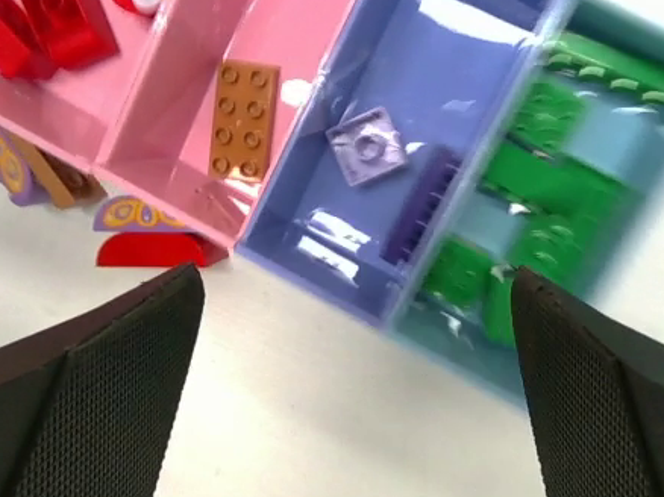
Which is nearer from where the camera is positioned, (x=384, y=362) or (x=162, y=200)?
(x=162, y=200)

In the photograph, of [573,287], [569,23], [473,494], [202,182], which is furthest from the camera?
[473,494]

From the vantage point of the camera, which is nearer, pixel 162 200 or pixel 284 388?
pixel 162 200

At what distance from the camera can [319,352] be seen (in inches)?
13.73

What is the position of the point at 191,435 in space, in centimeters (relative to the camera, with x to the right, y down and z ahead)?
(-8.4, 11.3, 37.4)

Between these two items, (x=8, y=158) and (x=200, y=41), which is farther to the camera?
(x=8, y=158)

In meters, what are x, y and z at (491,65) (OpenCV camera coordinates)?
(0.083, -0.095, 0.298)

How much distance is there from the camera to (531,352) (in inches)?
5.11

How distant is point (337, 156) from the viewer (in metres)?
0.302

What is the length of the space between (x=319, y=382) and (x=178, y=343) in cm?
22.2

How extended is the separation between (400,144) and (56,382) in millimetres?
249

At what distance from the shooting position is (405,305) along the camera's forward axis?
0.876ft

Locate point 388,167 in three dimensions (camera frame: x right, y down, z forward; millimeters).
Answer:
(30, -42, 303)

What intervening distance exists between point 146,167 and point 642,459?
27.0 centimetres

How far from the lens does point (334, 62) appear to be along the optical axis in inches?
9.87

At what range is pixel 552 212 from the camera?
283 mm

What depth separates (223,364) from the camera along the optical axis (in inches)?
14.26

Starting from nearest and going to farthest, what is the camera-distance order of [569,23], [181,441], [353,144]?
[569,23], [353,144], [181,441]

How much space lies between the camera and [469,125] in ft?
1.002

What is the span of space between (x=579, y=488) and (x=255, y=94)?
10.33 inches

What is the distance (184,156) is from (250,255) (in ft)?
0.339

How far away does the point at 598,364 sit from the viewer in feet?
0.297

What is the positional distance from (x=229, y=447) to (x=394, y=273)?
15.0 cm
